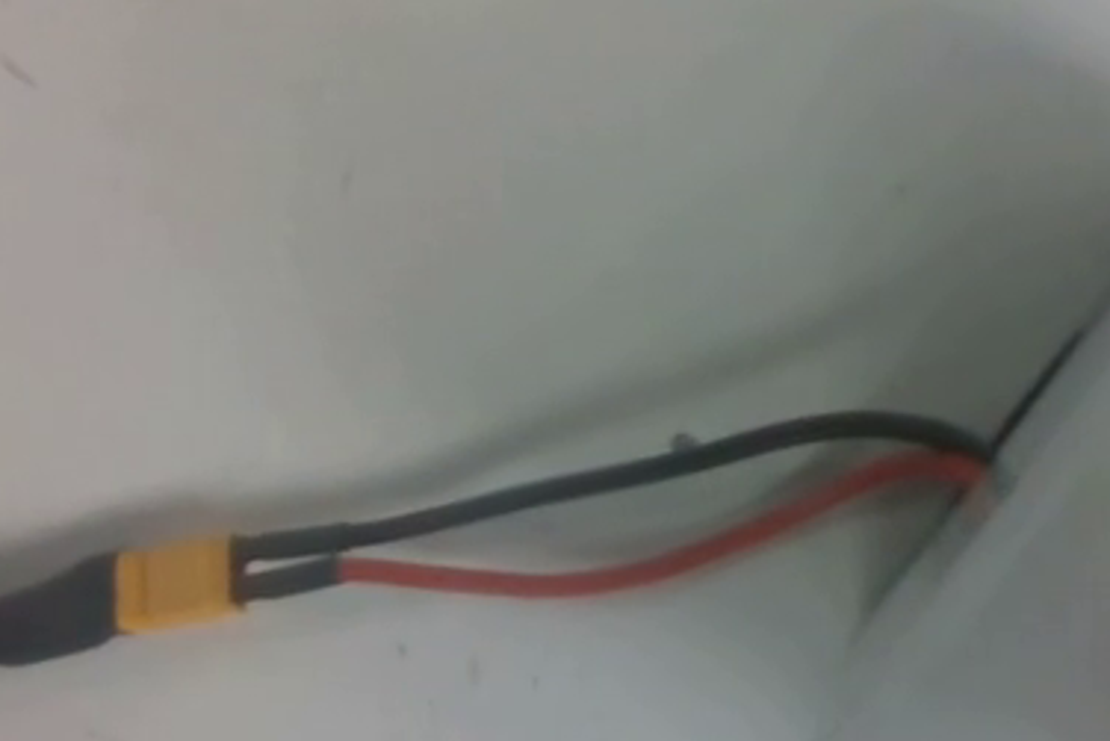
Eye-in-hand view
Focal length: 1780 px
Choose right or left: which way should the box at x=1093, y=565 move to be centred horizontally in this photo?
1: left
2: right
1
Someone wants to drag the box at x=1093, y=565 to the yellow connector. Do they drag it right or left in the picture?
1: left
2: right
1
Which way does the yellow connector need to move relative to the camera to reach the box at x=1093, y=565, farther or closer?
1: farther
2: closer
2
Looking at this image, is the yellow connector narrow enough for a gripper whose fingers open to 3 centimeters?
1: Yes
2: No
1
